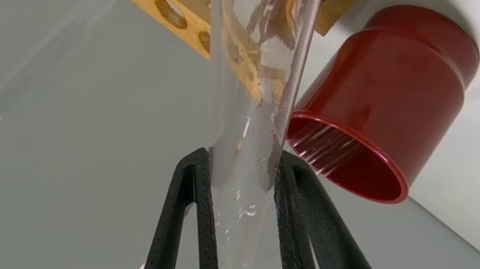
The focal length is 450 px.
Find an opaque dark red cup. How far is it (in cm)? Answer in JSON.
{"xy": [379, 106], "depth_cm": 22.4}
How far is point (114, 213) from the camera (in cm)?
43.8
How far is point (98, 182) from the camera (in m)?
0.438
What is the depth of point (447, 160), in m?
0.363
